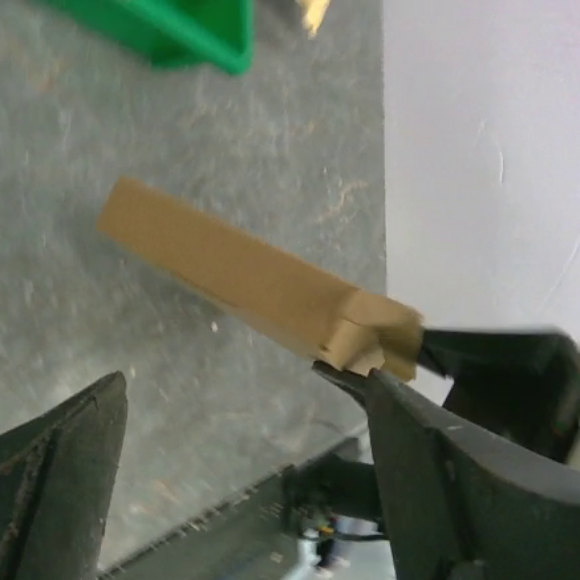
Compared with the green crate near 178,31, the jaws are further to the right in the image.
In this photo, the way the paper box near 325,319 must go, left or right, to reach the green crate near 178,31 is left.
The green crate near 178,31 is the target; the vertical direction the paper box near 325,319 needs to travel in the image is up.
